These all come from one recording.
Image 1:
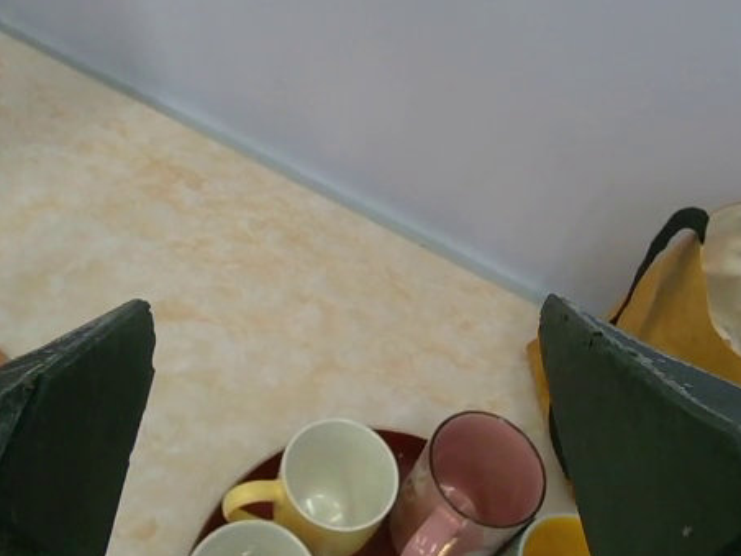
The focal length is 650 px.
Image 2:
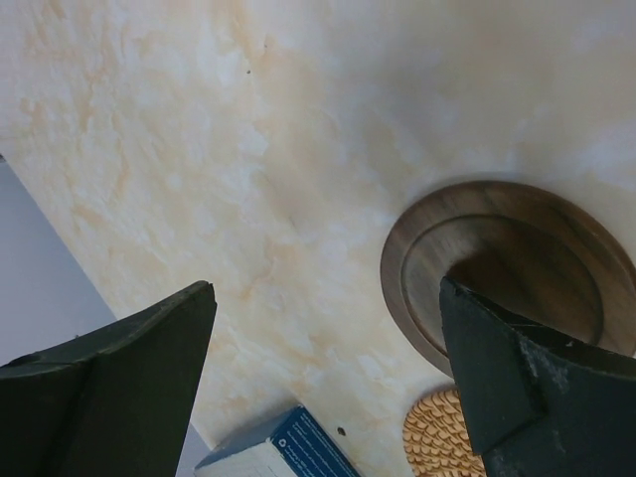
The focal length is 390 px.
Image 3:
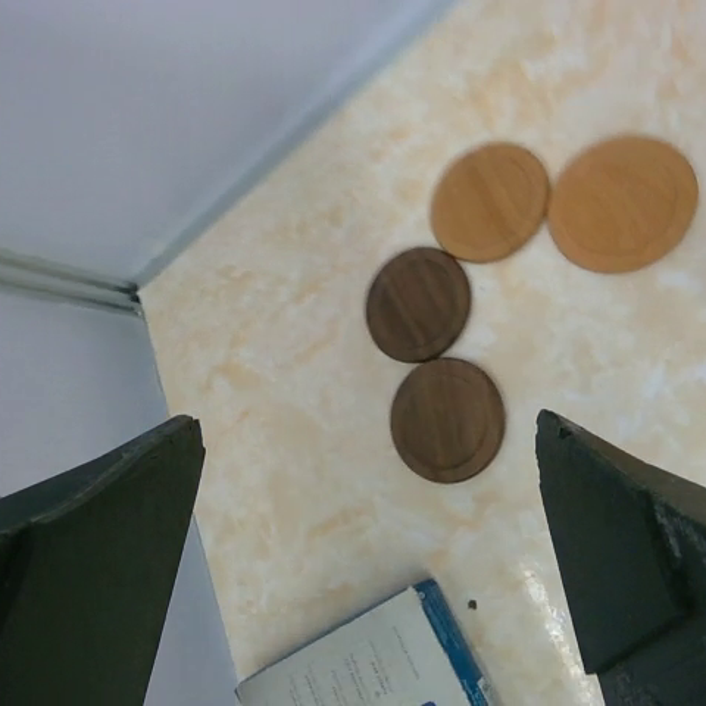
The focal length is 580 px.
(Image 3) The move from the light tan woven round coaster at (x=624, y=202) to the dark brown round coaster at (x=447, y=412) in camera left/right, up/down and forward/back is 10.7 cm to the left, 14.0 cm down and 4.6 cm forward.
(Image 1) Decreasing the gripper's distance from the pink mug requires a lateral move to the right.
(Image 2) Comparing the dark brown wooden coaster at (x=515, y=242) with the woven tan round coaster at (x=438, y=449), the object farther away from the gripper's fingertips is the woven tan round coaster.
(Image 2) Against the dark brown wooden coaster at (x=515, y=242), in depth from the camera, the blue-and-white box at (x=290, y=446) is farther.
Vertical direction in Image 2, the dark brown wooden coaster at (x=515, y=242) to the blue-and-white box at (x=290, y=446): down.
